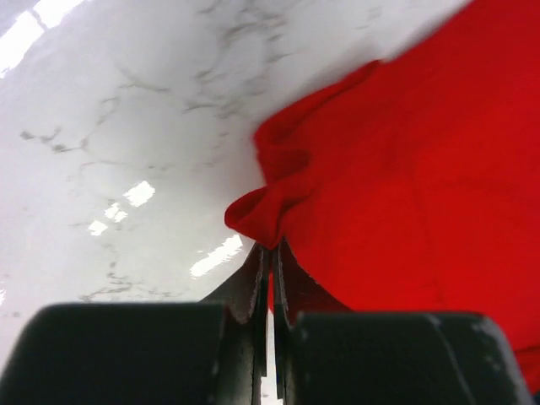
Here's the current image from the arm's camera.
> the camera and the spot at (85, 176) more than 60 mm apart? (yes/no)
yes
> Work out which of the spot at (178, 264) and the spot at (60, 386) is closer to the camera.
the spot at (60, 386)
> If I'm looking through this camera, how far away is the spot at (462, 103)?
159 mm
